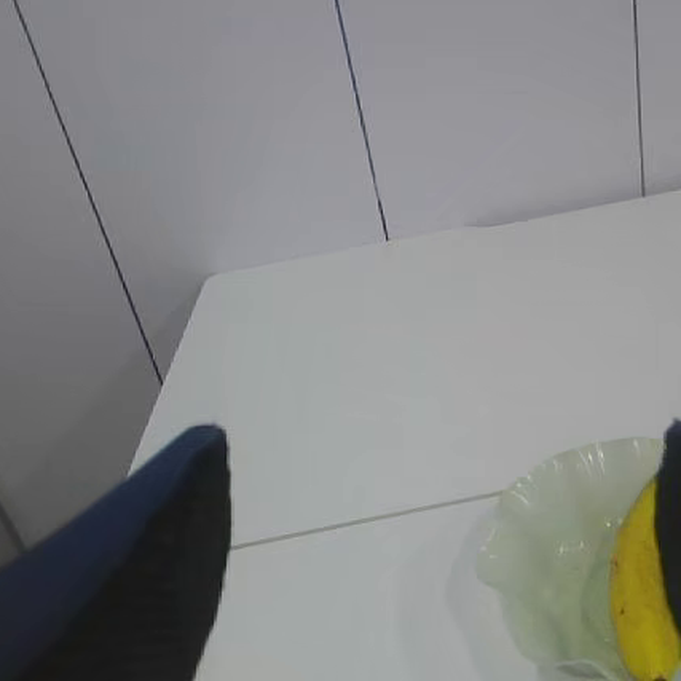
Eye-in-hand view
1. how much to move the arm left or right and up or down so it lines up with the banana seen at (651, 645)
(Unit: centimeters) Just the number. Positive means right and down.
(12.3, 28.5)
